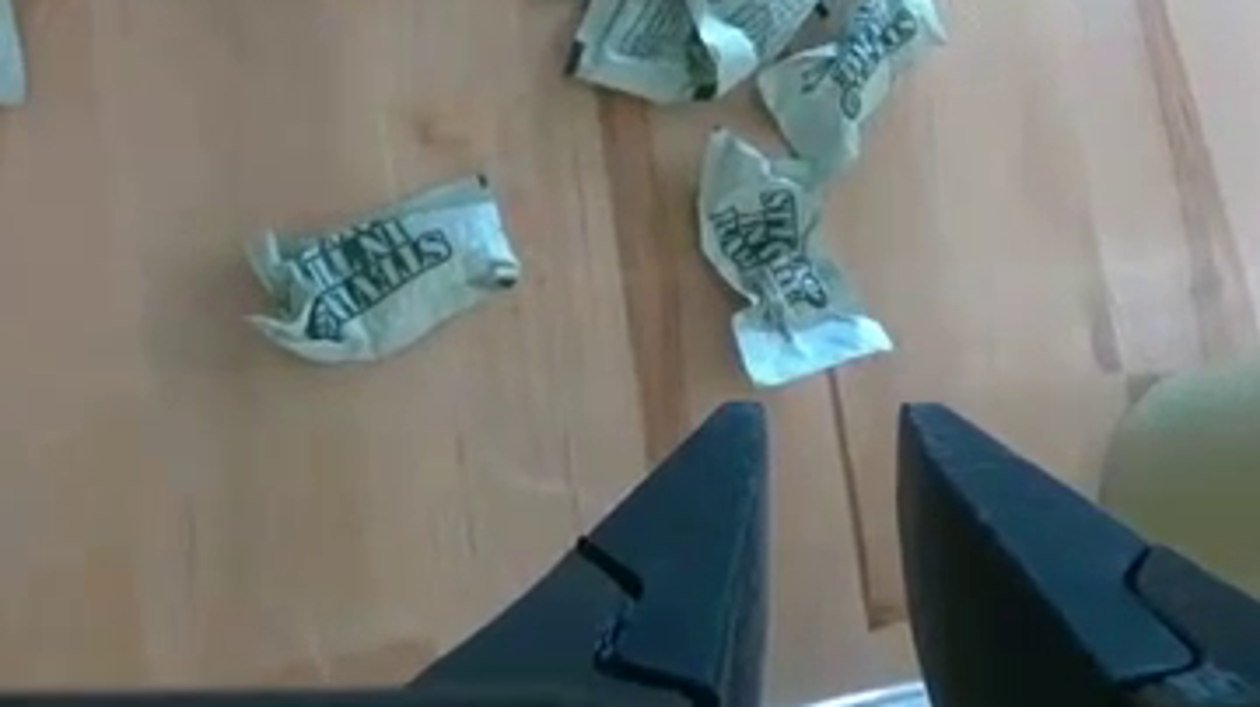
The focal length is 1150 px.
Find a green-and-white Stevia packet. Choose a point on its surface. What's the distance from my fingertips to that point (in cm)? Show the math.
Where the fingertips would meet: at (858, 465), depth: about 10.9 cm
Green-and-white Stevia packet: at (806, 330), depth: about 22.9 cm
Forward = object depth - fingertip depth = 22.9 - 10.9 = 12.0 cm
Right of the fingertips: about 0.1 cm
Down from the fingertips: about -0.7 cm
Distance = sqrt(forward^2 + right^2 + down^2) = sqrt(12.0^2 + 0.1^2 + (-0.7)^2) = 12.0 cm
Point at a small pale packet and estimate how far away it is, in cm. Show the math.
Position in the image: (372, 281)
Edges: (366, 221), (401, 349)
Size in the image = sqrt((401 - 366)^2 + (349 - 221)^2) = 133 px
Physical size: about 2.3 cm
Depth = focal length * physical size / size in the image = 1150 * 2.3 / 133 = 19.9 cm
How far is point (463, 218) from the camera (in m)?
0.20
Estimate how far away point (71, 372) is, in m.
0.17
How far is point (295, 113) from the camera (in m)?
0.20
